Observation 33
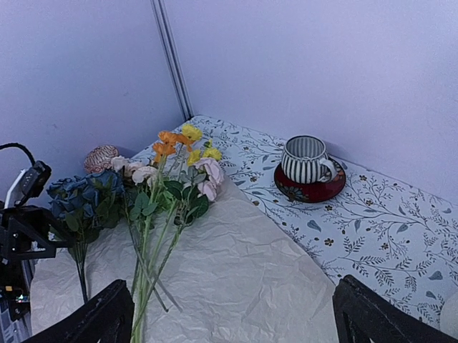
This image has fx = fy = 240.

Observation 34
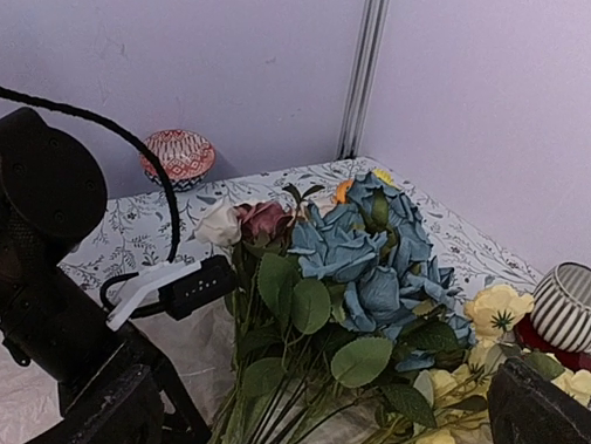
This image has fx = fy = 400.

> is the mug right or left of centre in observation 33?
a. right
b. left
a
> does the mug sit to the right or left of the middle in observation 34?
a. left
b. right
b
